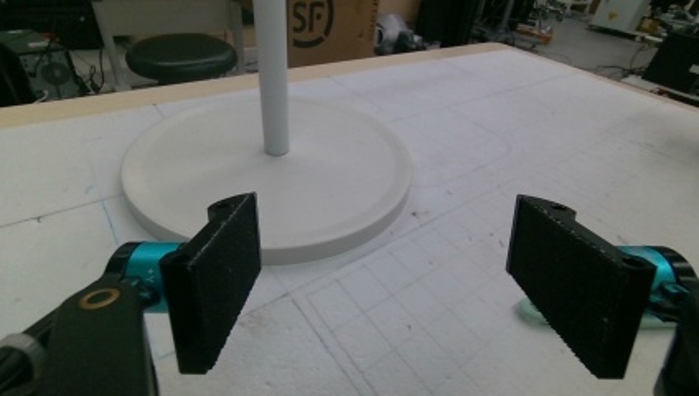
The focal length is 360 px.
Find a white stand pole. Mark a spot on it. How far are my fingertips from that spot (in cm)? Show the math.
Where the fingertips would meet: pixel (380, 221), depth: about 11.4 cm
White stand pole: pixel (277, 117), depth: about 25.5 cm
Ahead = object depth - fingertip depth = 25.5 - 11.4 = 14.1 cm
Right of the fingertips: about -6.1 cm
Down from the fingertips: about -6.5 cm
Total distance = sqrt(ahead^2 + right^2 + down^2) = sqrt(14.1^2 + (-6.1)^2 + (-6.5)^2) = 16.7 cm
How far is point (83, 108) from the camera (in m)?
0.339
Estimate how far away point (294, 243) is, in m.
0.203
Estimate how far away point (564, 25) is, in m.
3.884
